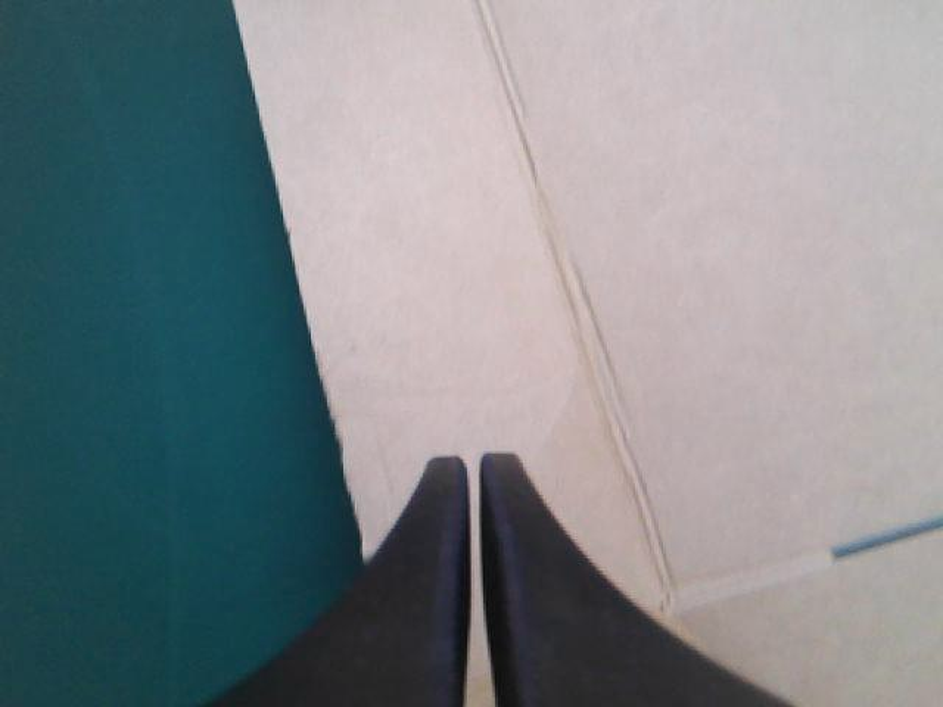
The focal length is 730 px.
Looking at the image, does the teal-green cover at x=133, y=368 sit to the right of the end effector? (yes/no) no
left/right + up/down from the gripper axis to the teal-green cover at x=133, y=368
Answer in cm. 14.4 cm left, 6.2 cm down
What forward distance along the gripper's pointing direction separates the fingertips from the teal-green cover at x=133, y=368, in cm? 18.9 cm
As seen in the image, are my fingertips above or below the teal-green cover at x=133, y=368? below
